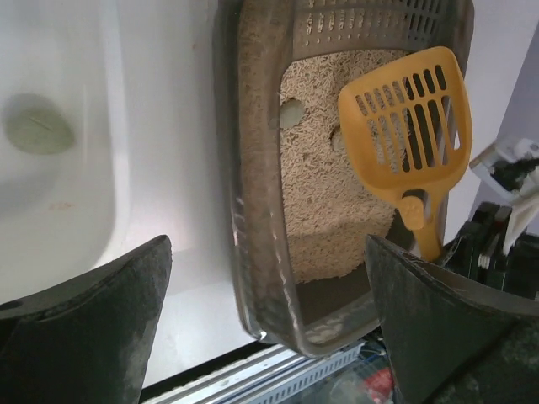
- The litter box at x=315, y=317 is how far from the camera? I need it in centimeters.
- Estimated at 34.9 centimeters.
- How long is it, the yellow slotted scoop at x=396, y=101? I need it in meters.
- I'd put the yellow slotted scoop at x=396, y=101 at 0.164 meters.
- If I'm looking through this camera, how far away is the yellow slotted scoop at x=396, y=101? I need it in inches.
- Its depth is about 11.0 inches.
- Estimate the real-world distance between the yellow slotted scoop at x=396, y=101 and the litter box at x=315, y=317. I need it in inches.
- Approximately 9.0 inches.
